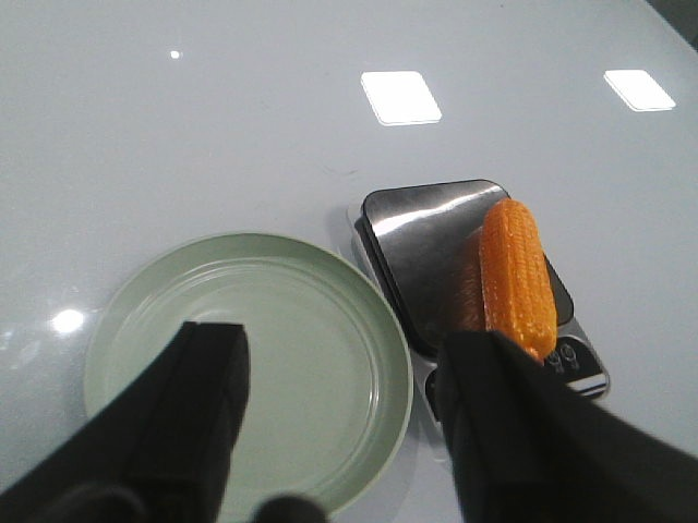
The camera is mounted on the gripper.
* **nearest pick (the point at (517,255), the point at (634,280)):** The point at (517,255).
* **depth to the point at (603,281):** 481 millimetres.
* **the point at (89,43) observed depth:** 506 millimetres.
